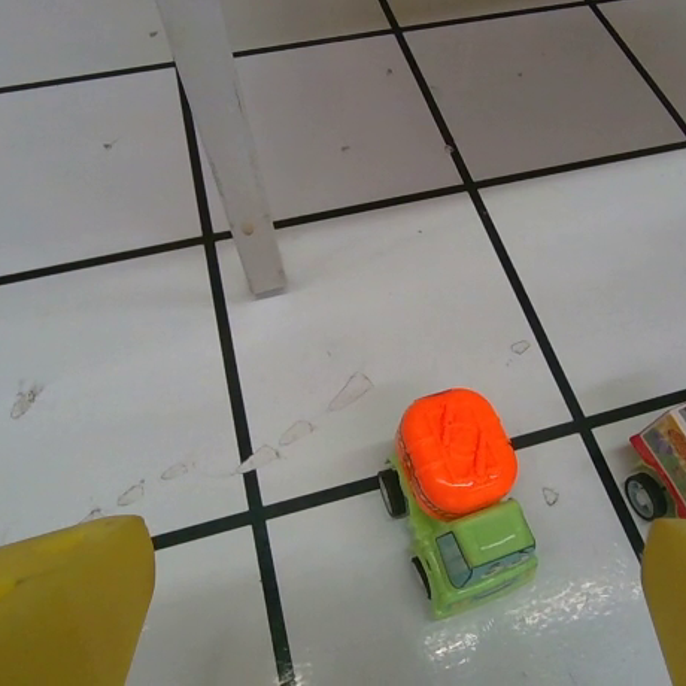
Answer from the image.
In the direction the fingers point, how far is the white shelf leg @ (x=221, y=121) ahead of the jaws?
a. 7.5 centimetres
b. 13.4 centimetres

a

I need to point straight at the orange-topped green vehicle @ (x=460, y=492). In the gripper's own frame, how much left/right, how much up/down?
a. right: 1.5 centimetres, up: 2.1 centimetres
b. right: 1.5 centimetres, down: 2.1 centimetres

b

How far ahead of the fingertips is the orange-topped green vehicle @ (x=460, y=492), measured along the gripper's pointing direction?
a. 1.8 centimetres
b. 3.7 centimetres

b

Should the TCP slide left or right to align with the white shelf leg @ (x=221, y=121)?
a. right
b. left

b

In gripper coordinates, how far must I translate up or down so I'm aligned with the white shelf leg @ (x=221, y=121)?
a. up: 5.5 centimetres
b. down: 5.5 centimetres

a

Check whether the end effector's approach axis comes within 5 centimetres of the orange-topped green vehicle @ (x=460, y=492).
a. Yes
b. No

a

